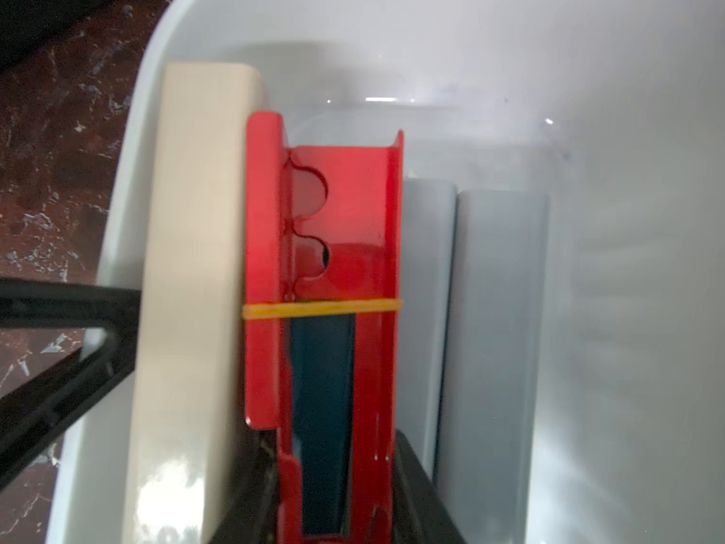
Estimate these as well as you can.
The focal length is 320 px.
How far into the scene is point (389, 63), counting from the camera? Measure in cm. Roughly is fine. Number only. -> 13
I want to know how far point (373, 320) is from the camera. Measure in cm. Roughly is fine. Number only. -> 9
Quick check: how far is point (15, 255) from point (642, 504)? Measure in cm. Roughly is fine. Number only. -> 29
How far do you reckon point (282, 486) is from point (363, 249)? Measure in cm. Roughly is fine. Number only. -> 6
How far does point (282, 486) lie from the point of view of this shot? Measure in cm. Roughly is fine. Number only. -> 8
